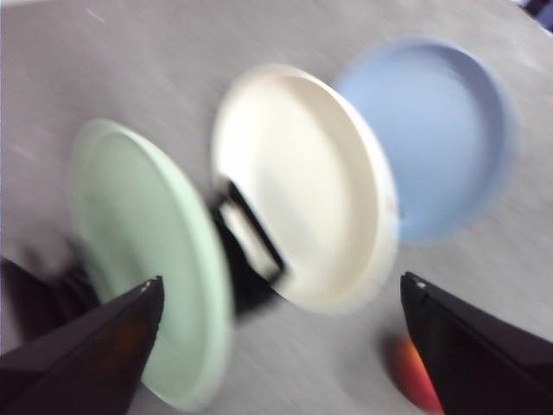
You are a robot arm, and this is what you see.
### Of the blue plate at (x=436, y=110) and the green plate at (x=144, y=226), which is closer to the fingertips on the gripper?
green plate

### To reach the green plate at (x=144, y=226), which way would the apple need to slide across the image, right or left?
left

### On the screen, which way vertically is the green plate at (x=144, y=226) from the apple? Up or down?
up

